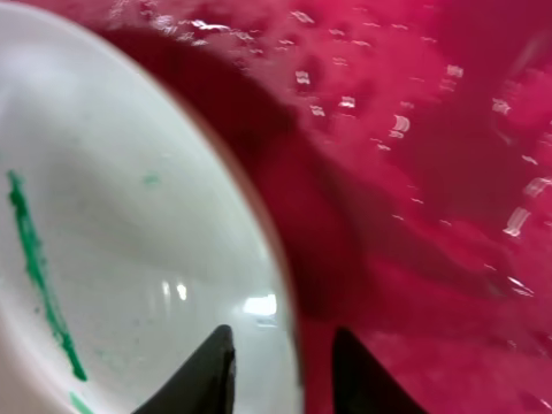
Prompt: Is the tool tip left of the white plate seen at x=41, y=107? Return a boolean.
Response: False

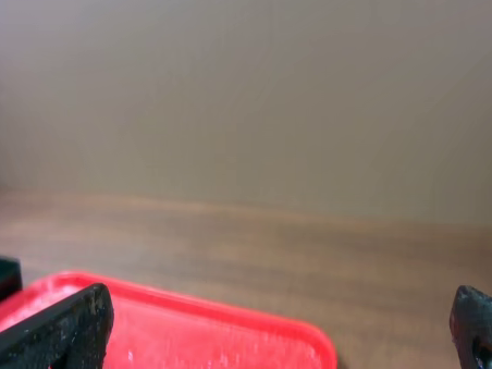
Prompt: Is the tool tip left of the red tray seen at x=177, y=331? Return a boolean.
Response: False

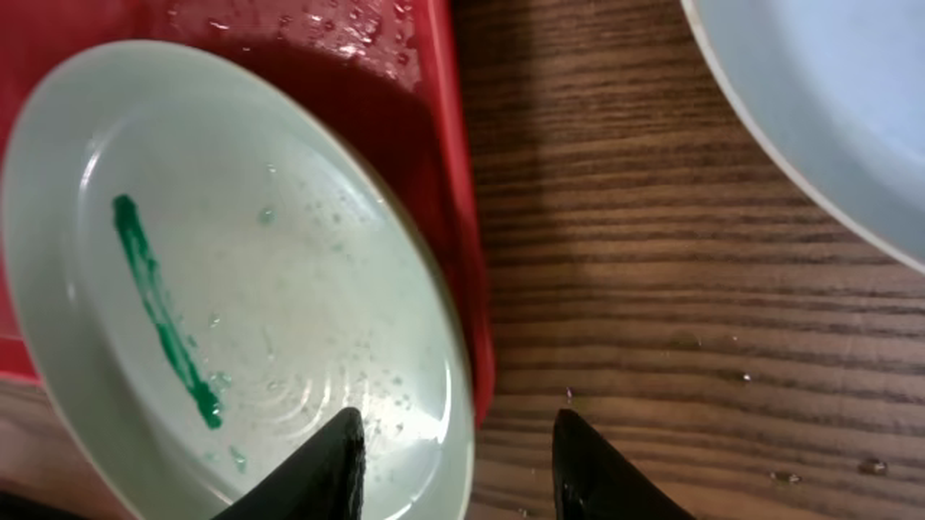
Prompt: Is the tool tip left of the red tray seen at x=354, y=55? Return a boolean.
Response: False

